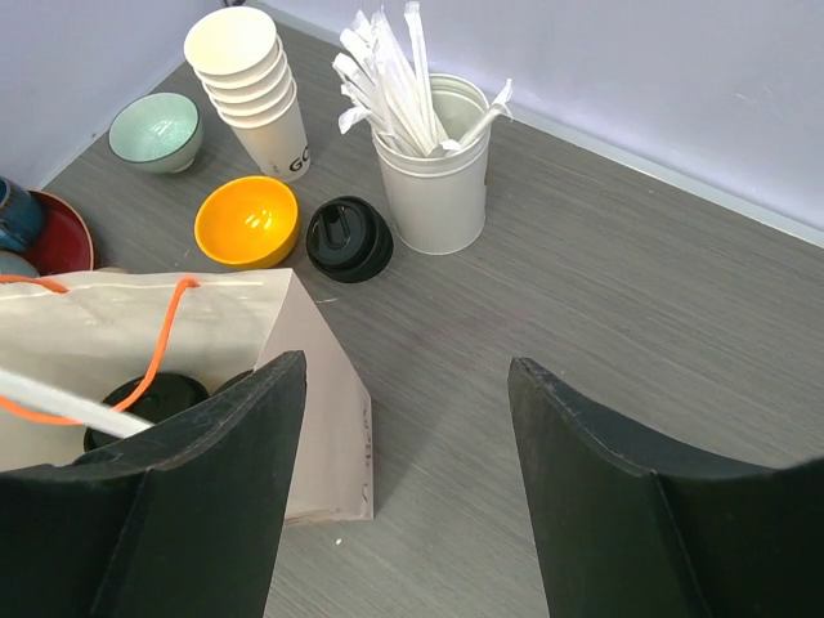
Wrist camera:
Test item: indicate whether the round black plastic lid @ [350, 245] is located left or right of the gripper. Left.
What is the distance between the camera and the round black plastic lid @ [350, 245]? 521 mm.
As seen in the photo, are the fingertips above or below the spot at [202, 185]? Below.
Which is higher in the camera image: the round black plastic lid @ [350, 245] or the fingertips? The round black plastic lid @ [350, 245].
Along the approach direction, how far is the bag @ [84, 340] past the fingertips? 110 mm.
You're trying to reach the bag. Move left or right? Left.
